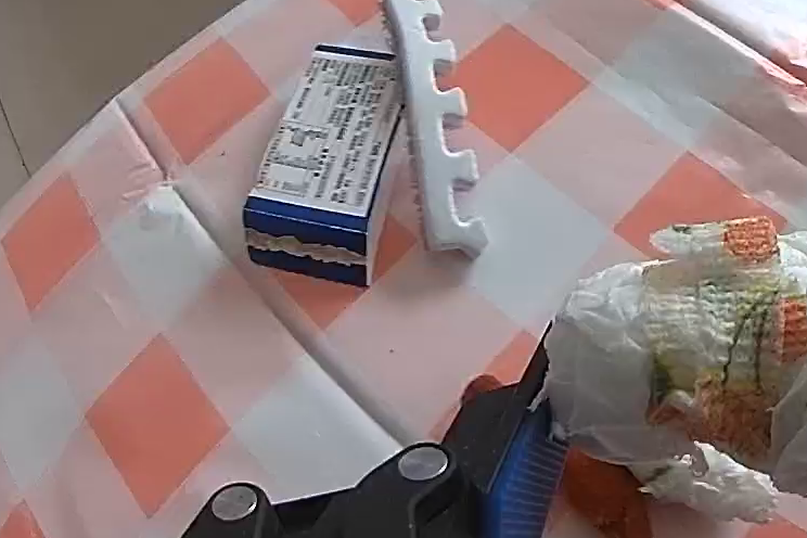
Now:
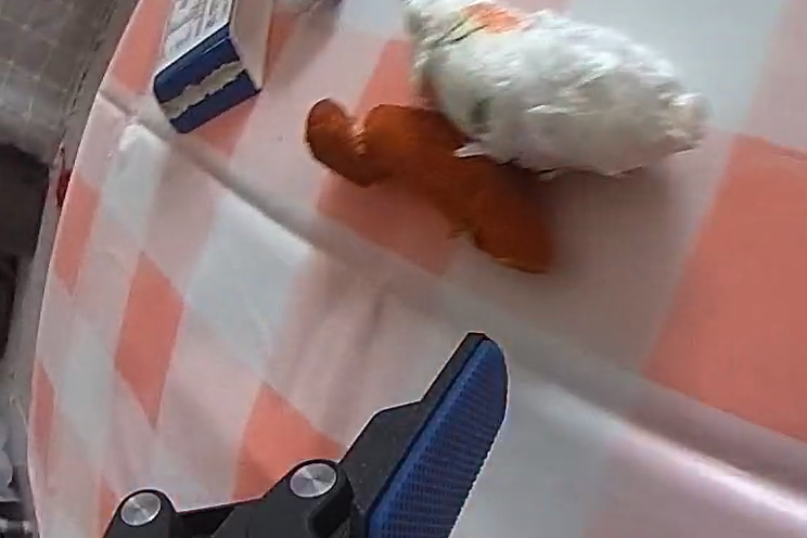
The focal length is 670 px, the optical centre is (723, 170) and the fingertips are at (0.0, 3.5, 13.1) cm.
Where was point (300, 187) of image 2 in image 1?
[416, 410]
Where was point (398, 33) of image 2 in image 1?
[533, 328]
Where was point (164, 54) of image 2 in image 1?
[264, 177]
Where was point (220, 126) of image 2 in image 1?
[308, 289]
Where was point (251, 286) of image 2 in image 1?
[335, 464]
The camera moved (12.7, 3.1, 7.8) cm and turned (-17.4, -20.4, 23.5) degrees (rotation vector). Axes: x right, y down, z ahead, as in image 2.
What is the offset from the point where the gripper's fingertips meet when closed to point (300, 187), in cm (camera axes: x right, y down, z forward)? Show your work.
In image 1: (416, 410)
Lens distortion: too large to triangulate
Depth by eye ~ 17.3 cm
Right of the camera ~ -12.8 cm
Down from the camera ~ 0.5 cm
Offset = (right, down, depth) - fingertips = (-12.8, 0.5, 17.3) - (0.0, 3.5, 13.1) = (-12.8, -3.0, 4.2) cm
Between the fingers? no
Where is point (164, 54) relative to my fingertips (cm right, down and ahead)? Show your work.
In image 1: (264, 177)
Lens distortion: too large to triangulate
Depth by eye ~ 19.2 cm
Right of the camera ~ -22.1 cm
Down from the camera ~ -4.6 cm
Offset = (right, down, depth) - fingertips = (-22.1, -4.6, 19.2) - (0.0, 3.5, 13.1) = (-22.1, -8.1, 6.1) cm
Between the fingers? no
